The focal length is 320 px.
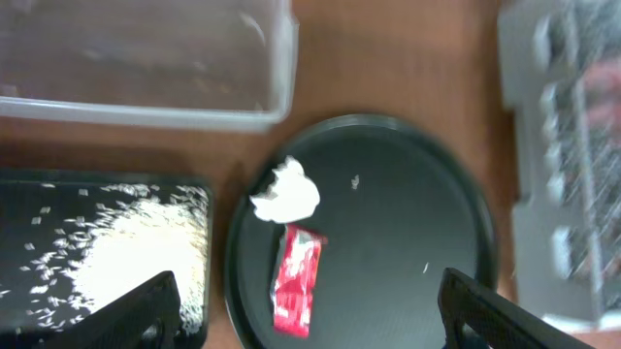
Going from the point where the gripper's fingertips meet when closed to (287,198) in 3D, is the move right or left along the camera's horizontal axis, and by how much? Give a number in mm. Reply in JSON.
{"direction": "left", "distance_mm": 26}

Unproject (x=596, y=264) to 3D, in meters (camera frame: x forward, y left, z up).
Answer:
(0.370, -0.337, -0.105)

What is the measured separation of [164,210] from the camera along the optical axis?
0.359m

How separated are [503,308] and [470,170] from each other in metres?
0.443

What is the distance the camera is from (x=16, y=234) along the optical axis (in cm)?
32.3

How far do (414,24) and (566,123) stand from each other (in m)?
0.250

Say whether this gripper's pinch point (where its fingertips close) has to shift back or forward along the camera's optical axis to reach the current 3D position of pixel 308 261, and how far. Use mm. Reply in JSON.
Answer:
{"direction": "forward", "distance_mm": 283}

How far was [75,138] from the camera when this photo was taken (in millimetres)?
350

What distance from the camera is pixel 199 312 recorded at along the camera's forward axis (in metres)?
0.354

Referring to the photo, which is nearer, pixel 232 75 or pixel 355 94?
pixel 232 75

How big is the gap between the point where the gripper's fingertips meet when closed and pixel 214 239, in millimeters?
298

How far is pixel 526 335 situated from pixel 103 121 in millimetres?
404

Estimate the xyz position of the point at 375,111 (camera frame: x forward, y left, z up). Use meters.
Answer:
(0.442, -0.088, 0.091)

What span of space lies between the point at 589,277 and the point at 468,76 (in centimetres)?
31.3

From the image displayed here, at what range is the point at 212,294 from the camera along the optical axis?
14.17 inches

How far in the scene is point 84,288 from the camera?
0.331 metres

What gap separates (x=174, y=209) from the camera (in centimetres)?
36.1

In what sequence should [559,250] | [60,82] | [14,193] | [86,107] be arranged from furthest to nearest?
[559,250] → [60,82] → [14,193] → [86,107]

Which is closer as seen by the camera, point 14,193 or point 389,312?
point 14,193

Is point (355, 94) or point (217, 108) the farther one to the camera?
point (355, 94)

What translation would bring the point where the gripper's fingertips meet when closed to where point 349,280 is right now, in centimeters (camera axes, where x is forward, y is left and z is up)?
(30.4, -4.9, -10.0)

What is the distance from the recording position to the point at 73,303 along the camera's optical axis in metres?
0.327

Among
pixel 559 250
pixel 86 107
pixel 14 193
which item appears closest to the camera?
pixel 86 107

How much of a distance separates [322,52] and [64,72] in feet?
1.023

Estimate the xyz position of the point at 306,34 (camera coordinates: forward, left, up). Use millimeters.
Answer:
(433, 8, 195)

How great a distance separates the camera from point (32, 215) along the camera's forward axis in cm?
32.8

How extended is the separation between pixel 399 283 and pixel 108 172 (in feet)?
1.230
